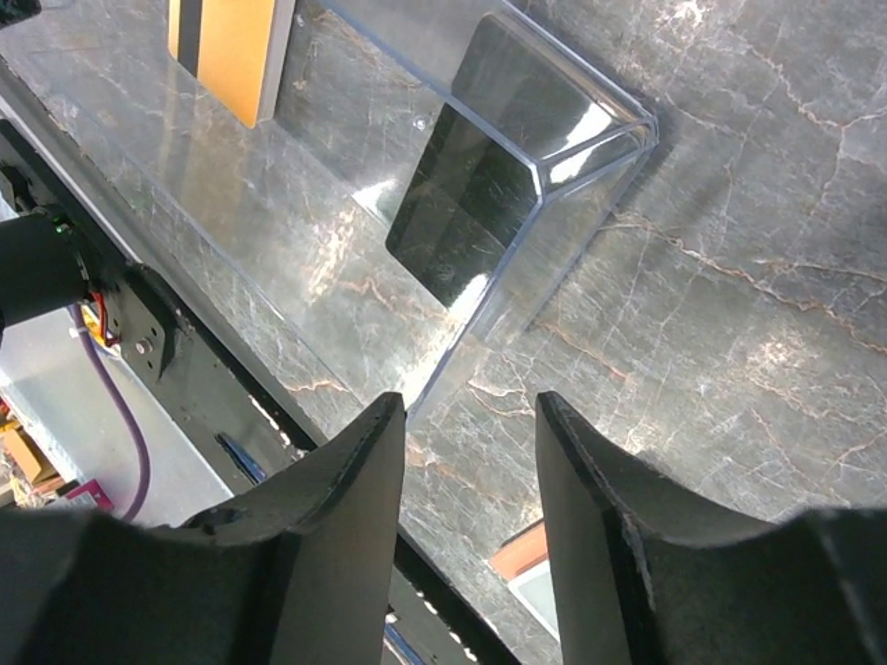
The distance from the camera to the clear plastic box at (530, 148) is 18 centimetres.
